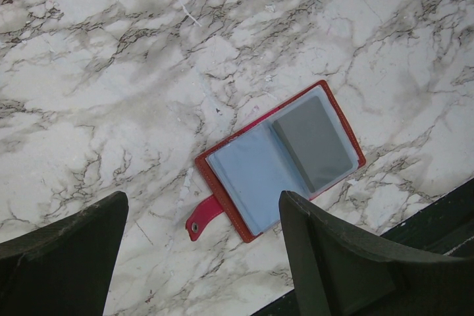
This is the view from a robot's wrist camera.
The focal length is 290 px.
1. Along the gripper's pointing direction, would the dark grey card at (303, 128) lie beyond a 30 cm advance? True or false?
False
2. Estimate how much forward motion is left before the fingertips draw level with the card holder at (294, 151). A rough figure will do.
Roughly 11 cm
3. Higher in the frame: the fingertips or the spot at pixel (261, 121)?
The spot at pixel (261, 121)
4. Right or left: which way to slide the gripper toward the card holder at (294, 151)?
Right
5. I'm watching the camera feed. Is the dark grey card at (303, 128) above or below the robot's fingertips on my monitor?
Above
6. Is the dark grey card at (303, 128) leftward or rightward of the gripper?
Right
